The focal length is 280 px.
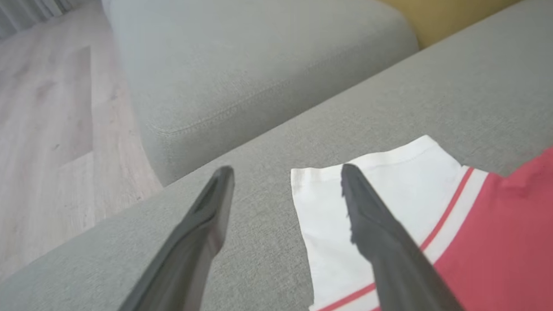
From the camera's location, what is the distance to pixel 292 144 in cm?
30.1

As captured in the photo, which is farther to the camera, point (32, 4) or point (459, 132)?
point (32, 4)

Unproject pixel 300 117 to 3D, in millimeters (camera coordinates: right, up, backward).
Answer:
(31, 49, -350)

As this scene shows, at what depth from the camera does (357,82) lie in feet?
1.619

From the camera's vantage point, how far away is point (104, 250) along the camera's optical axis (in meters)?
0.268

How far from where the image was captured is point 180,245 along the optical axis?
7.2 centimetres

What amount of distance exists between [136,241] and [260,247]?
12.7 cm

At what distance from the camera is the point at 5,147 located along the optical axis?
116.8 centimetres

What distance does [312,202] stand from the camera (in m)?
0.234

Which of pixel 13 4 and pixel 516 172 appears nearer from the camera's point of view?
pixel 516 172

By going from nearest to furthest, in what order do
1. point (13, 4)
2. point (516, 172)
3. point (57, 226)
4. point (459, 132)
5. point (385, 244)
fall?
1. point (385, 244)
2. point (516, 172)
3. point (459, 132)
4. point (57, 226)
5. point (13, 4)

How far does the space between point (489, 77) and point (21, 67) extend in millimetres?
2553

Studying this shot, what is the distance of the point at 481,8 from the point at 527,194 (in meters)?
0.479

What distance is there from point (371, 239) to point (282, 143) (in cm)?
23.5

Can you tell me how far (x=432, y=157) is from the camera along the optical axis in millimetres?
230

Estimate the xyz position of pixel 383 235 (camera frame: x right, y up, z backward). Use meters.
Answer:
(0.029, -0.022, -0.073)

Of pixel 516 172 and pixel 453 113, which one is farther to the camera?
pixel 453 113

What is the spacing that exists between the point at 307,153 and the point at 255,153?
0.062 meters

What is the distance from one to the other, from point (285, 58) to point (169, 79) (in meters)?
0.206

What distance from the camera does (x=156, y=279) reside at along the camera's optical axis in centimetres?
6.3

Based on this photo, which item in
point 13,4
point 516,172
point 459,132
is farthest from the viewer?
point 13,4

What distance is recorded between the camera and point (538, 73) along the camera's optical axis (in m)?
0.272

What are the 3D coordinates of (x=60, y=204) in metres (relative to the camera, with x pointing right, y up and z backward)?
(-0.667, -0.150, -0.858)
